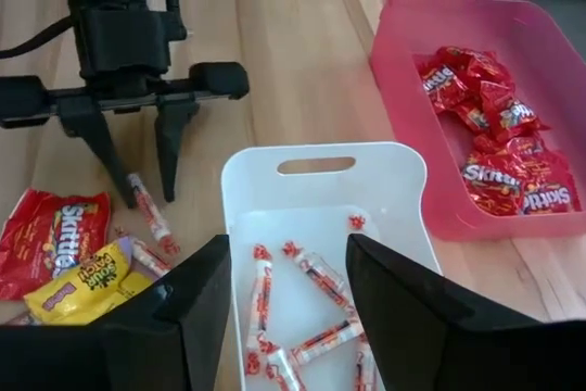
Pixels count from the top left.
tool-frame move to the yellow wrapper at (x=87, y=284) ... left: 4.9 inches, down: 3.1 inches, forward: 3.7 inches
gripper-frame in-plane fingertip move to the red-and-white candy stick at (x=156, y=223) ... left: 3.8 inches, down: 2.5 inches
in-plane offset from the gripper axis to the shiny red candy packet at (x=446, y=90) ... right: 7.0 inches, up: 1.1 inches
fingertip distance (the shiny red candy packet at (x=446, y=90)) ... 13.3 inches
